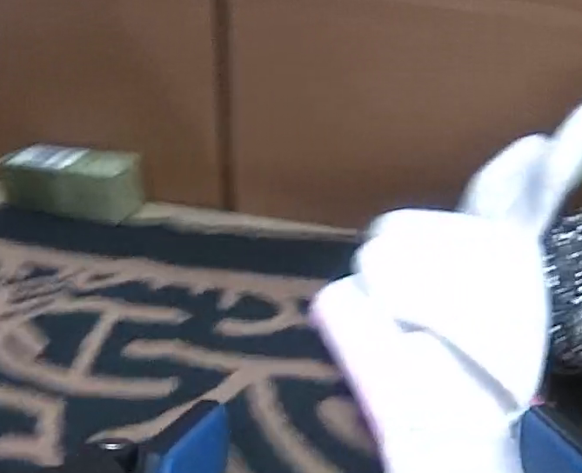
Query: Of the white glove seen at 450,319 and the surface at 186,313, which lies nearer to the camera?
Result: The white glove seen at 450,319
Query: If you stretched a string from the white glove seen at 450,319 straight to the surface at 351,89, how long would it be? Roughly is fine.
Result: 11 cm
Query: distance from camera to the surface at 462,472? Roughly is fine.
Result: 14 cm
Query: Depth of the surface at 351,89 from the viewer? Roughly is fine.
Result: 23 cm
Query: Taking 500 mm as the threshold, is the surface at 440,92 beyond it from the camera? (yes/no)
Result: No
